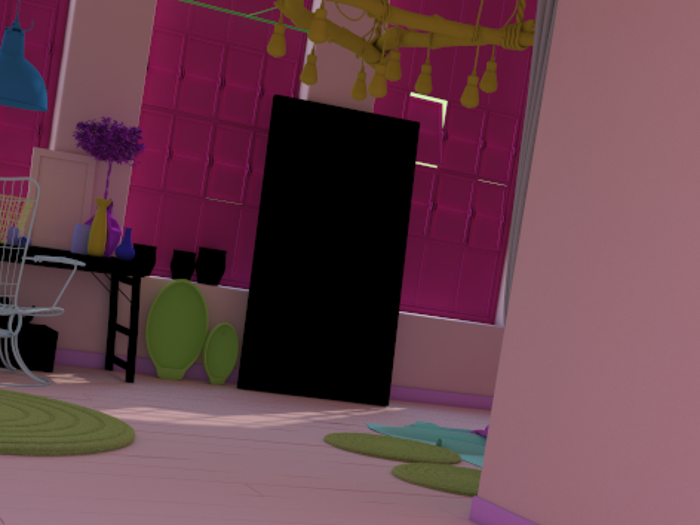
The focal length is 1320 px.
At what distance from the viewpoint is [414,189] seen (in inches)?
426

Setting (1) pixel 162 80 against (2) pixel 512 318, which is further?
(1) pixel 162 80

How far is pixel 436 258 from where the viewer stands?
35.9ft

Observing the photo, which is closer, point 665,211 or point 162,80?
point 665,211

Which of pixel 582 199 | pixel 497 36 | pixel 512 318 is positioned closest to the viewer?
pixel 582 199

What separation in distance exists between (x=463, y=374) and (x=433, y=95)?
2.30m

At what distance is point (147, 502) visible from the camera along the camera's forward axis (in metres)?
5.22

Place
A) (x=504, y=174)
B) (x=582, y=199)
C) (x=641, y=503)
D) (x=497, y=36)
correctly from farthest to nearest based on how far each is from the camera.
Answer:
(x=504, y=174) > (x=497, y=36) > (x=582, y=199) > (x=641, y=503)

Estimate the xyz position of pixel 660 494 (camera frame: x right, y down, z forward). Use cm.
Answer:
(112, 84, 462)

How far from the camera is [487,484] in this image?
18.8ft

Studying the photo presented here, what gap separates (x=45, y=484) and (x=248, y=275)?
509 centimetres

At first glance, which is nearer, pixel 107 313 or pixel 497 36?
pixel 497 36

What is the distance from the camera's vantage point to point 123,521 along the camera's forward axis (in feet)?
15.8

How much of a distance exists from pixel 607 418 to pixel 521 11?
3.10m

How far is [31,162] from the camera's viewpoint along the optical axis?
9377 millimetres

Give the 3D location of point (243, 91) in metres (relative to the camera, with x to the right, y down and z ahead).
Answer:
(-0.79, -1.29, 10.20)

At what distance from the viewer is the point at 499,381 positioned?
19.0ft

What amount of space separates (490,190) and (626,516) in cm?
651

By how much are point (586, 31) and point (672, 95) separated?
745mm

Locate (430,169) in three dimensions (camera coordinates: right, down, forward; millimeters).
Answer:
(667, -759, 10851)

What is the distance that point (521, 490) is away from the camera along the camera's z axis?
18.0 ft

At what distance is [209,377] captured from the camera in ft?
31.9

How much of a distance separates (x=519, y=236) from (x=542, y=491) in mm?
1159
